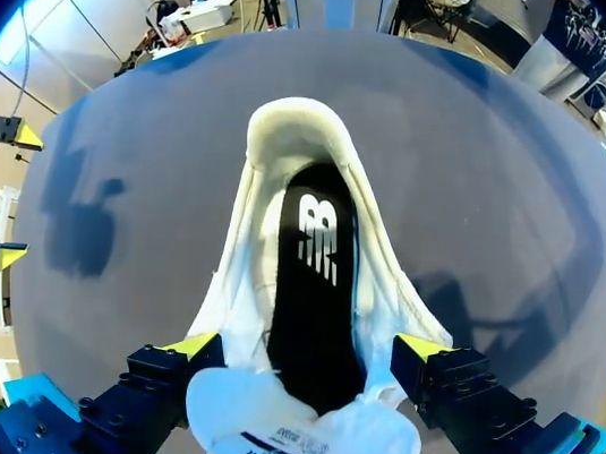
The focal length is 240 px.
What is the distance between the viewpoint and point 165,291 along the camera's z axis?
8.07 inches

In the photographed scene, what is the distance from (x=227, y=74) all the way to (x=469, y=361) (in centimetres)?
35.9

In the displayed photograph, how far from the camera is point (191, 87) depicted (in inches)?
10.33

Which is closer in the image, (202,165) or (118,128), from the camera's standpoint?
(202,165)

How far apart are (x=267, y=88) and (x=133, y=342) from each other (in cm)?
32.9

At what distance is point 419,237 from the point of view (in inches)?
7.71

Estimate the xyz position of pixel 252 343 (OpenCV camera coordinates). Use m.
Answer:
(-0.025, 0.056, 0.105)

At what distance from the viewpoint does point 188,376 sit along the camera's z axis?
0.209 feet

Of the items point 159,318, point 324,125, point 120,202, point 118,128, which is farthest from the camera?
point 118,128

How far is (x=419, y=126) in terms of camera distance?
8.68 inches

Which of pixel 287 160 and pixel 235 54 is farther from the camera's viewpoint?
pixel 235 54

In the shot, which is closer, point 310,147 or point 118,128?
point 310,147

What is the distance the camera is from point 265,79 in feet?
0.822

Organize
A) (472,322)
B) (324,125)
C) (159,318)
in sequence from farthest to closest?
(159,318) → (472,322) → (324,125)

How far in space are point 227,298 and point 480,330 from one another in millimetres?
229

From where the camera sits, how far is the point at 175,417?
0.049m

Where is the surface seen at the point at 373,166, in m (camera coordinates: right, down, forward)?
(0.065, -0.057, 0.213)

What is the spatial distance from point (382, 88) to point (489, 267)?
0.227m

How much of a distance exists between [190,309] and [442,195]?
0.264 meters

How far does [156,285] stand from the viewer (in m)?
0.207

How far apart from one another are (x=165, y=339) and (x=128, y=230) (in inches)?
5.13

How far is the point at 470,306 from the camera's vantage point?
6.96 inches

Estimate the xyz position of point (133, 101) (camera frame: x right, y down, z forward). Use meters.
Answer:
(-0.276, -0.212, 0.277)
